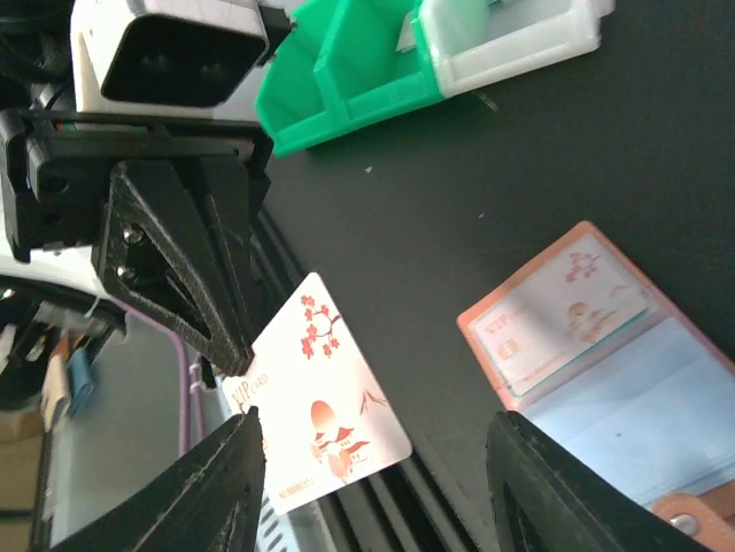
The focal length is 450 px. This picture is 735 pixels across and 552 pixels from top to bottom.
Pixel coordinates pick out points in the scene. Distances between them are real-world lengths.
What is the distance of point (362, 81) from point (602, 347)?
35.4 centimetres

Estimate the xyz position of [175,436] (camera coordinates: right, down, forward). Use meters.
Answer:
(-0.211, 0.178, 0.501)

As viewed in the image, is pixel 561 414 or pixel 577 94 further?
pixel 577 94

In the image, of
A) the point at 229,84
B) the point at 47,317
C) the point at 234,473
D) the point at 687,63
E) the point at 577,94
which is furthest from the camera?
the point at 47,317

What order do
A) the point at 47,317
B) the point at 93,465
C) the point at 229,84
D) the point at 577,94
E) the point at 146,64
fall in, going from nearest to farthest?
the point at 146,64 < the point at 229,84 < the point at 577,94 < the point at 93,465 < the point at 47,317

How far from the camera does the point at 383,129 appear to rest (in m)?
0.465

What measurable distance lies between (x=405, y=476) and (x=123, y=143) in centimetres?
25.3

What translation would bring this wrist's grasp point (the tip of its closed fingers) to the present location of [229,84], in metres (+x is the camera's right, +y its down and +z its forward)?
(-0.049, -0.100, 0.060)

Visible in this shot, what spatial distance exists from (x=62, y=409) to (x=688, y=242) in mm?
827

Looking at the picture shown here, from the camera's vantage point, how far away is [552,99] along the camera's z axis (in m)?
0.334

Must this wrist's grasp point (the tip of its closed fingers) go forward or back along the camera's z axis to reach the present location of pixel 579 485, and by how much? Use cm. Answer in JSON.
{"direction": "back", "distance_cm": 3.3}

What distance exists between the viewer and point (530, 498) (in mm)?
72

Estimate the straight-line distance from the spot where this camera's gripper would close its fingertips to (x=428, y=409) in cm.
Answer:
21.9

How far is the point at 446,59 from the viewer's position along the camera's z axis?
1.166ft

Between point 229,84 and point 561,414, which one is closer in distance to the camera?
point 229,84

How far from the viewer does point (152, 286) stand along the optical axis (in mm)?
179

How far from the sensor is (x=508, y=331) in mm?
278

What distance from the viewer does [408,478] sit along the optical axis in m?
0.294

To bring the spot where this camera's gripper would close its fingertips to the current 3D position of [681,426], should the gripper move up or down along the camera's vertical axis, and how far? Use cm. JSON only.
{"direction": "down", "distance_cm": 3.4}

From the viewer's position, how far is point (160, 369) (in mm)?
589

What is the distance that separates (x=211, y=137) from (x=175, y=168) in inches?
1.12

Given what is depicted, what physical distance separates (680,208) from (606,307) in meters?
0.069

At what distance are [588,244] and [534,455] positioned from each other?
0.224 m

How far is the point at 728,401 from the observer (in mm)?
194

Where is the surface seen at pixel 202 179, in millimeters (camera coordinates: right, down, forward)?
(-61, -37, 171)

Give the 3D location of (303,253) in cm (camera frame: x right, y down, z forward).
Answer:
(-6.2, -2.5, 47.5)

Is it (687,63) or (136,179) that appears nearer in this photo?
(136,179)
